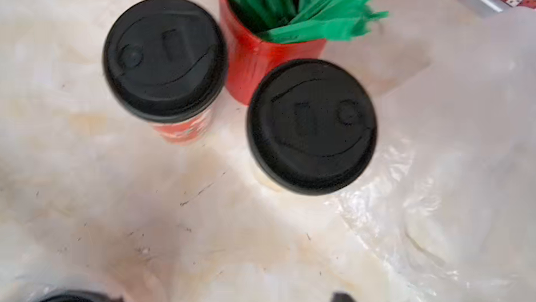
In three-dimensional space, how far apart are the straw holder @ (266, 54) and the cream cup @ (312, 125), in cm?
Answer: That's roughly 7.7 cm.
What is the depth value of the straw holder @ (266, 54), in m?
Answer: Roughly 0.305 m.
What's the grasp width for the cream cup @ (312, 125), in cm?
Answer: Somewhere near 8.6 cm.
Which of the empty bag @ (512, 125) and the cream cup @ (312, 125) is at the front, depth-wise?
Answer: The cream cup, by the look of it.
